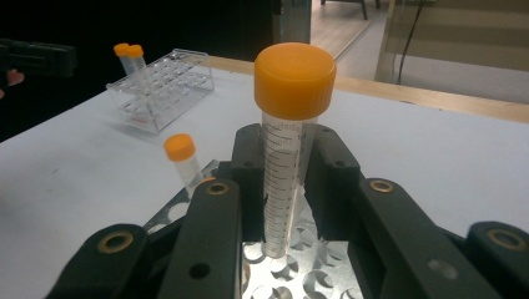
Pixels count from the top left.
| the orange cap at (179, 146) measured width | 2 cm |
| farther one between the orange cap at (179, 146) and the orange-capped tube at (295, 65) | The orange cap |
